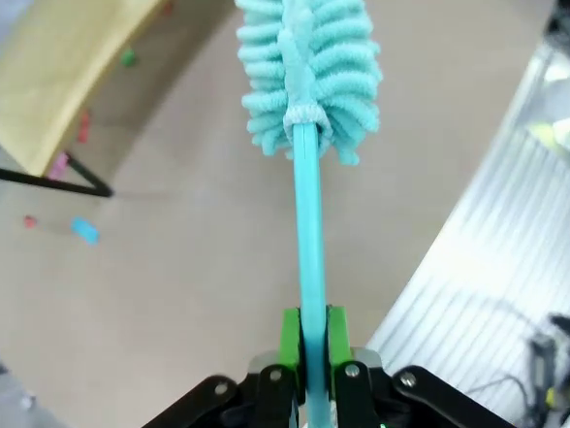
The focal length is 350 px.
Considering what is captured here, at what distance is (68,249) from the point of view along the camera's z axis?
44.8 centimetres

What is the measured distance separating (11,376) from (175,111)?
6.324ft

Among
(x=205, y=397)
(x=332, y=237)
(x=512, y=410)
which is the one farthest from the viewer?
(x=512, y=410)

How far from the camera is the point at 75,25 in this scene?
0.293 m

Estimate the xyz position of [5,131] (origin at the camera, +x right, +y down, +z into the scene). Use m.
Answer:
(-0.307, -0.094, 0.292)

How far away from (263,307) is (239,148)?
0.203 metres

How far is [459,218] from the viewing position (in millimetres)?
559

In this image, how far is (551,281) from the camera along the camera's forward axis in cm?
54.5

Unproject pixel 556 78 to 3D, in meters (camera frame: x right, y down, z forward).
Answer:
(0.570, -0.294, 0.543)

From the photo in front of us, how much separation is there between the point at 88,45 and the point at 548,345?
32.98 inches

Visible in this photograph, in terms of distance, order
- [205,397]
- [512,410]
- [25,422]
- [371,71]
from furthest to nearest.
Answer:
[25,422] → [512,410] → [371,71] → [205,397]

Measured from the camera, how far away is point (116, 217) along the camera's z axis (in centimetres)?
44.6

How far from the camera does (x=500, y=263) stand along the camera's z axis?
0.553m

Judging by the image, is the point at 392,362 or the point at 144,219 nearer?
the point at 144,219

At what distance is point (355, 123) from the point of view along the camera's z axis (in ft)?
0.457

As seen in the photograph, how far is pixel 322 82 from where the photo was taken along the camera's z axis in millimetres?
128

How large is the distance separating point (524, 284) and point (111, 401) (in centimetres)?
74.2

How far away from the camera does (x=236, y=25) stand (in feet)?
1.478

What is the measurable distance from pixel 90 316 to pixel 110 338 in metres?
0.043

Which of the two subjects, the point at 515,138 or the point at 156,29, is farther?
the point at 515,138

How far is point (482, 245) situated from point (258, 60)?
56.7 cm

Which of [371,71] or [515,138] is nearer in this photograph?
[371,71]

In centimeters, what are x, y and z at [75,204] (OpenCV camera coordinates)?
(-30.5, -1.6, 45.0)
